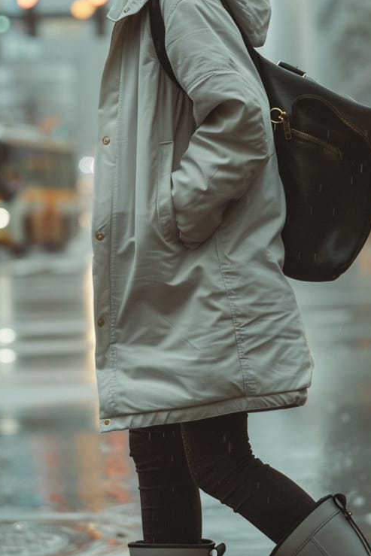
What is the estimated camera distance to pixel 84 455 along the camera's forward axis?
7.42 metres

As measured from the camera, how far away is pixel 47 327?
15245 millimetres

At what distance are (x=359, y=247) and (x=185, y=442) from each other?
56 centimetres

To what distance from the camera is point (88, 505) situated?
6177 millimetres

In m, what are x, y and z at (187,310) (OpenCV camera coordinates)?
(0.00, 0.07, 3.44)

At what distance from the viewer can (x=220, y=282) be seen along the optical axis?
342 cm

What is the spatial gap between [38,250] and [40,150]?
2.70m

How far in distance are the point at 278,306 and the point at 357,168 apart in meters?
0.36

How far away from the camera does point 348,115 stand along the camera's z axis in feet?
11.7

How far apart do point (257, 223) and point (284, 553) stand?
0.69 m

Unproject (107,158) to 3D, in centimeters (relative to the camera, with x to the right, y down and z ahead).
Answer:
(-17, -26, 354)

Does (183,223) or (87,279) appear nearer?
(183,223)

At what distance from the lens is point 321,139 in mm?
3554

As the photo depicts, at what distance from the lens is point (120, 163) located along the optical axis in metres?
3.52

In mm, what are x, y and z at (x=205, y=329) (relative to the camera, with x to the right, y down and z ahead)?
(42, 107, 3401)

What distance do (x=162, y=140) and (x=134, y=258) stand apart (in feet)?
0.85

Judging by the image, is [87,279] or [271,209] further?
[87,279]

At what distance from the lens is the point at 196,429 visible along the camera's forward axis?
3.48m

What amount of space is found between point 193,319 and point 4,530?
2527mm

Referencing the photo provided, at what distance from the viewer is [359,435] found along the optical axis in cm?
777

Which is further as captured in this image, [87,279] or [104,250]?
[87,279]
